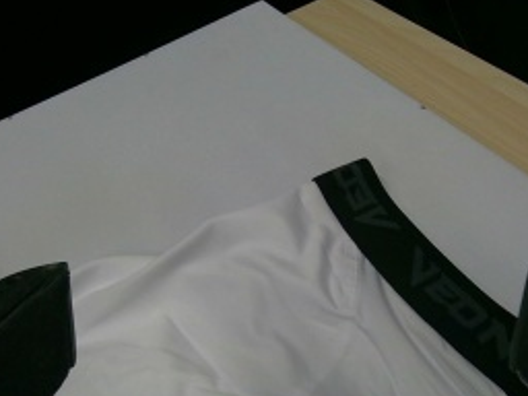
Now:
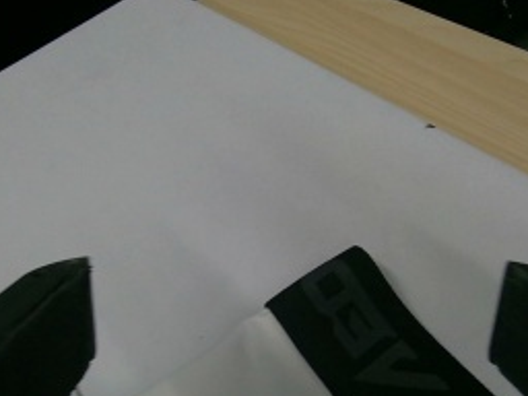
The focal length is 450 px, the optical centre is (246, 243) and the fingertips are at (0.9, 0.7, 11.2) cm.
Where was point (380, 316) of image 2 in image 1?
[371, 194]
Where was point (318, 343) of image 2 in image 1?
[337, 200]
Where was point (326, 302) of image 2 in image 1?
[344, 182]
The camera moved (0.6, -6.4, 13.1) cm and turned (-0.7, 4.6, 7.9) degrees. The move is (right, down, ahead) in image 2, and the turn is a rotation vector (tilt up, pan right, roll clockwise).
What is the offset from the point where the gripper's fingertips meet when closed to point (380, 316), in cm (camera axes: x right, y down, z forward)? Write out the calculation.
Match in image 1: (371, 194)
Lens distortion: small
Without the rotation = (371, 194) rotated by (0.7, -4.6, -7.9) degrees = (325, 175)
Parallax in y = 175 - 316 = -141 px
Pixels from centre = 175 - 243 = -68 px
Depth = (focal length × move down - pixels from centre × move ahead) / parallax = (450 × (-6.4) - (-68) × 13.1) / (-141) = (-2880 - (-890.8)) / (-141) = -1989.2 / (-141) = 14.1 cm
Right of the camera = (x - centre x) × depth / focal length = (380 - 246) × 14.1 / 450 = 4.2 cm
Down from the camera = (y - centre y) × depth / focal length = (316 - 243) × 14.1 / 450 = 2.3 cm
Offset = (right, down, depth) - fingertips = (4.2, 2.3, 14.1) - (0.9, 0.7, 11.2) = (3.3, 1.6, 2.9) cm
Would the fingertips close on that exact spot? no
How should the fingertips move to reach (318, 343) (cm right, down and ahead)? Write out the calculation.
Match in image 1: (337, 200)
Lens distortion: small
Without the rotation = (337, 200) rotated by (0.7, -4.6, -7.9) degrees = (293, 186)
Parallax in y = 186 - 343 = -157 px
Pixels from centre = 186 - 243 = -57 px
Depth = (focal length × move down - pixels from centre × move ahead) / parallax = (450 × (-6.4) - (-57) × 13.1) / (-157) = (-2880 - (-746.7)) / (-157) = -2133.3 / (-157) = 13.6 cm
Right of the camera = (x - centre x) × depth / focal length = (318 - 246) × 13.6 / 450 = 2.2 cm
Down from the camera = (y - centre y) × depth / focal length = (343 - 243) × 13.6 / 450 = 3.0 cm
Offset = (right, down, depth) - fingertips = (2.2, 3.0, 13.6) - (0.9, 0.7, 11.2) = (1.3, 2.3, 2.4) cm
Would the fingertips close on that exact spot? no
